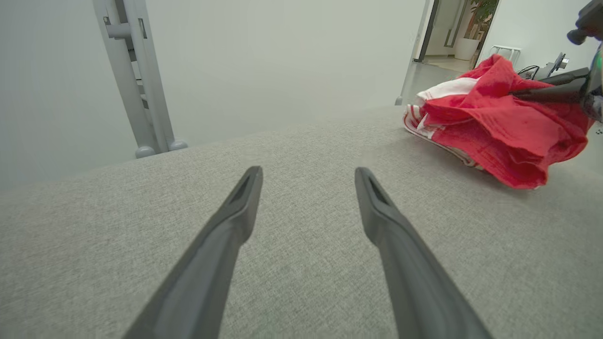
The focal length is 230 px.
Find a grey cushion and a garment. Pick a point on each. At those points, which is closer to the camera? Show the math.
Grey cushion: at (282, 156), depth ≈ 27.2 cm
Garment: at (508, 127), depth ≈ 24.7 cm
Depths: 24.7 < 27.2
Closer: garment
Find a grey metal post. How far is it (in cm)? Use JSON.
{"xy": [136, 94], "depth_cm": 47.5}
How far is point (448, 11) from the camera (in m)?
3.703
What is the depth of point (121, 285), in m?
0.129
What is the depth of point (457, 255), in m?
0.167
